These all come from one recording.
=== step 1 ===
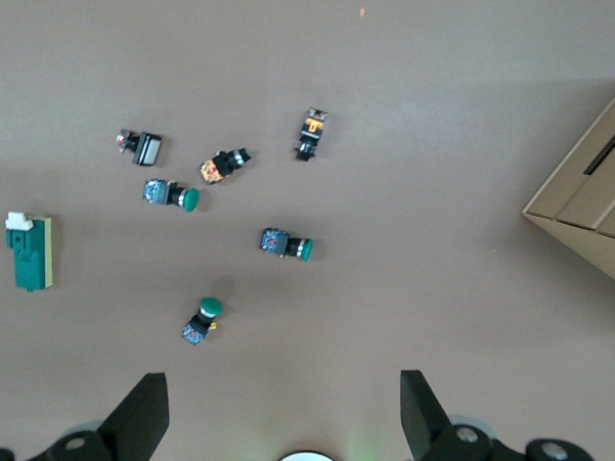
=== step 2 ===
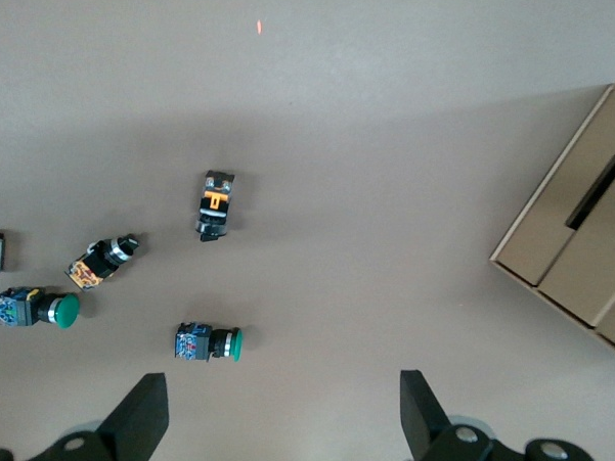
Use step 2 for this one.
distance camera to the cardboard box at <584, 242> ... 387 mm
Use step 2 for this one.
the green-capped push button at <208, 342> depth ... 475 mm
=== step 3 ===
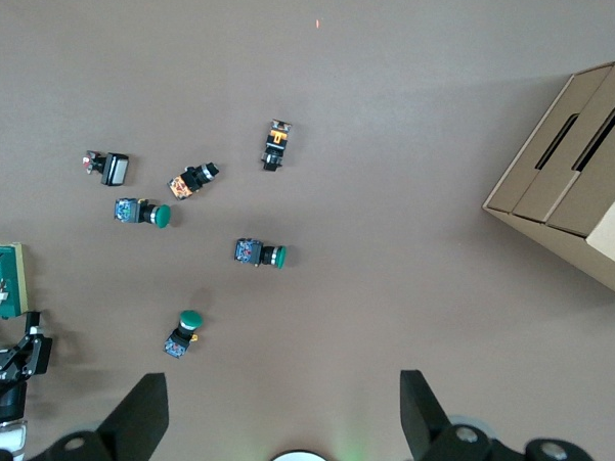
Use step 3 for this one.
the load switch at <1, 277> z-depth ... 635 mm
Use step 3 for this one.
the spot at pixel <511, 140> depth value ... 622 mm
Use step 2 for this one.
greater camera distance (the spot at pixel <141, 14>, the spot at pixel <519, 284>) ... the spot at pixel <519, 284>
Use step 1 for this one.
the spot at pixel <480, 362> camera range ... 659 mm
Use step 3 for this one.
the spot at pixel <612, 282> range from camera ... 565 mm
